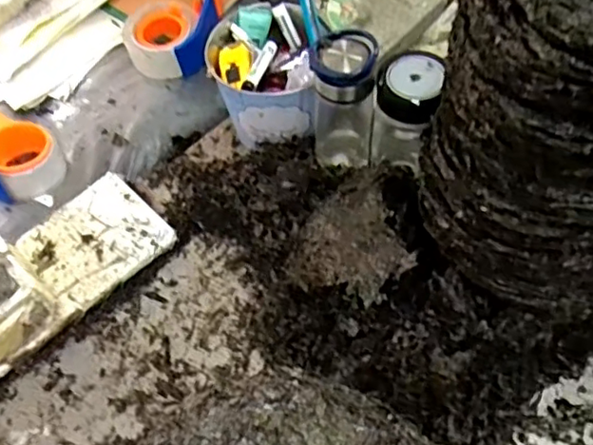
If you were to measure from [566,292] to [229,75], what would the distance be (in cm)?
43.5

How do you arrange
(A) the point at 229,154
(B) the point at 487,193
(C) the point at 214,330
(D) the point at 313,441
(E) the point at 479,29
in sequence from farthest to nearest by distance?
(A) the point at 229,154 > (C) the point at 214,330 > (B) the point at 487,193 > (E) the point at 479,29 > (D) the point at 313,441

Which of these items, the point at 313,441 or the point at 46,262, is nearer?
the point at 313,441

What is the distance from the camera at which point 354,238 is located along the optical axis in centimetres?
62.1

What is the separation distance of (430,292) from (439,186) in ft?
0.36

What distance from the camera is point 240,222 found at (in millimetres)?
721

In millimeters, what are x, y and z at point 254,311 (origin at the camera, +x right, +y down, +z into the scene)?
(-47, 99, 678)

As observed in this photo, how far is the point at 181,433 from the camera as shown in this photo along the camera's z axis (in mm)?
369

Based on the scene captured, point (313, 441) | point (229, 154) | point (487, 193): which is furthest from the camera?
point (229, 154)

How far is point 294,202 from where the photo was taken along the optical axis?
694mm

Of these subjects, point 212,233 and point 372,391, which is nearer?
point 372,391

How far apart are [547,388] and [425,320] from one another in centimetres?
15.7

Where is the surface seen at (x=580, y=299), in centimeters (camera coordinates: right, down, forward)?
(26.4, 7.1, 57.1)

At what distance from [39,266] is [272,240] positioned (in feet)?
0.88

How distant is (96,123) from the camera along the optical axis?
2.729 feet

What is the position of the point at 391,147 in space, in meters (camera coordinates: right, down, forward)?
(0.112, -0.088, 0.718)

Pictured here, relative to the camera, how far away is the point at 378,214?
2.021ft

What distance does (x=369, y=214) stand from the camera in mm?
624

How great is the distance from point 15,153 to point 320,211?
40.4 cm

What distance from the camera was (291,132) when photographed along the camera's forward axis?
74.6 centimetres

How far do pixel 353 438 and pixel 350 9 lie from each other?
23.93 inches

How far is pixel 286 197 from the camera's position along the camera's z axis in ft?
2.27

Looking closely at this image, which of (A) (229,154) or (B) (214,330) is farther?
(A) (229,154)
